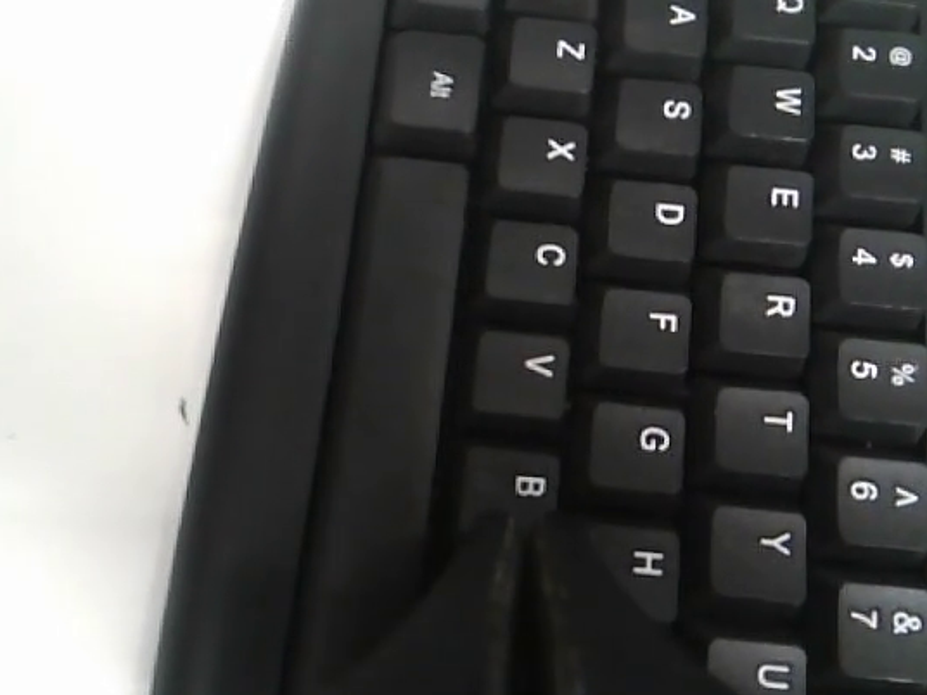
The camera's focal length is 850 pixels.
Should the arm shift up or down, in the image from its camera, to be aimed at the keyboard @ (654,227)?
Nudge it up.
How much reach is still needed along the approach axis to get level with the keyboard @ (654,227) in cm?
The keyboard @ (654,227) is 4.1 cm ahead.
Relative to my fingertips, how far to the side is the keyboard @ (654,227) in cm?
Probably 2.2 cm right.
